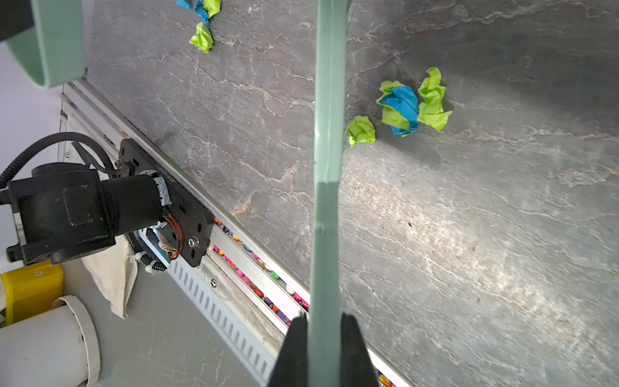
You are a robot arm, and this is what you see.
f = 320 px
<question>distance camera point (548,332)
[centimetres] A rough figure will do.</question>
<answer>21 cm</answer>
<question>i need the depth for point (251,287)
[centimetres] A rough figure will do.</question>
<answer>37 cm</answer>
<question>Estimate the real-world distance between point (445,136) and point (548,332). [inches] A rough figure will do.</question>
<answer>5 in</answer>
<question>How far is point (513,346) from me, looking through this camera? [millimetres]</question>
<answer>220 mm</answer>
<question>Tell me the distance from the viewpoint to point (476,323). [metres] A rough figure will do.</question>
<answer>0.23 m</answer>
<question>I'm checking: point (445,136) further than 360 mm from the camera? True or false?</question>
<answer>false</answer>
